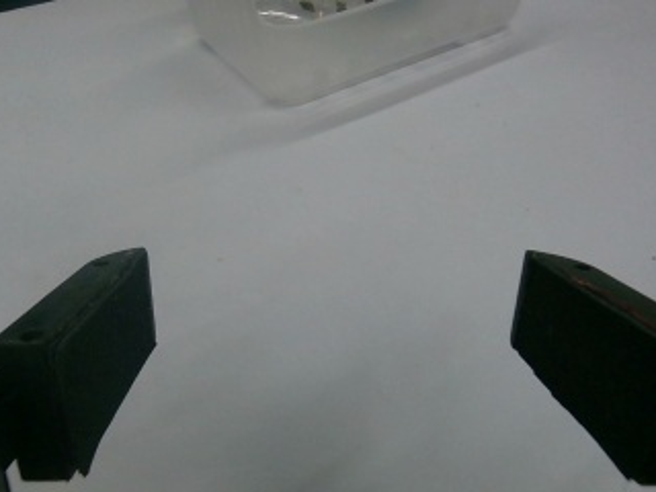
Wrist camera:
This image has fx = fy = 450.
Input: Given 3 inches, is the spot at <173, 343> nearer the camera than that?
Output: No.
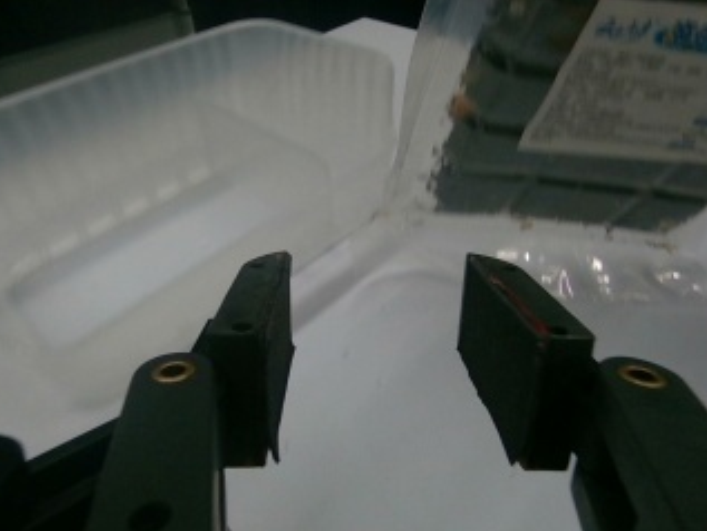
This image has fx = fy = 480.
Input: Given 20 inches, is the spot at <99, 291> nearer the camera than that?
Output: Yes.
